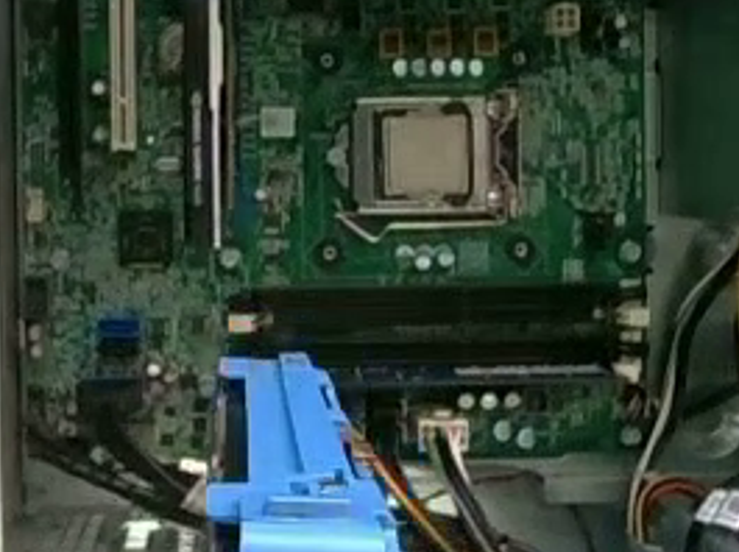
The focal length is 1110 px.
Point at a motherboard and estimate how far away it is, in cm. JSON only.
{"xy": [330, 124], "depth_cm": 43.0}
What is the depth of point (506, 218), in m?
0.43
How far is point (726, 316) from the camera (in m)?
0.44
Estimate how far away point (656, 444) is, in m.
0.42
